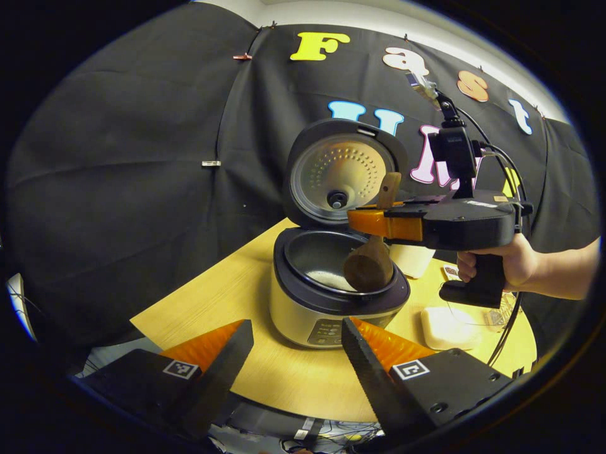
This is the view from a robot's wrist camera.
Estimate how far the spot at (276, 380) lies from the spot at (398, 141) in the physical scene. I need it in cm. approx. 48.9 cm
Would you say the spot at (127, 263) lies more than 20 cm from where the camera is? yes
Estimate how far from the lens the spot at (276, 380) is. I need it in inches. approx. 8.7 in
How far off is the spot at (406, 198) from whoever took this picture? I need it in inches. approx. 30.6 in
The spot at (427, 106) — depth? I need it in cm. approx. 62.0 cm
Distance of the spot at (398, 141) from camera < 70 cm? yes
